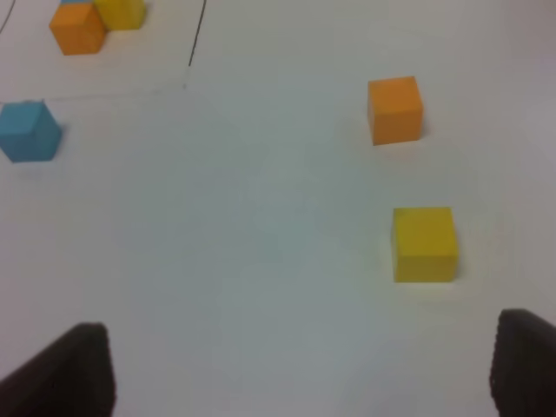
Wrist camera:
If you pull the yellow cube at x=423, y=230 toward the centre of the photo, on which side of it are you, right or left? -> left
With the origin at the blue block at x=29, y=130 and x increasing to the right in the image, is the yellow cube at x=423, y=230's x coordinate negative or positive? -> positive
If the gripper ignored the item closer to the image's bottom edge, which of the yellow cube at x=423, y=230 or the orange block at x=394, y=99 would it pick? -> the orange block
Looking from the camera, on which side of the orange block at x=394, y=99 would you fail to find the blue block at x=29, y=130, left or right? -> right
A graduated filter darkens the photo progressively toward its bottom edge. Which of the orange block at x=394, y=99 or the yellow cube at x=423, y=230 gets darkened more? -> the yellow cube
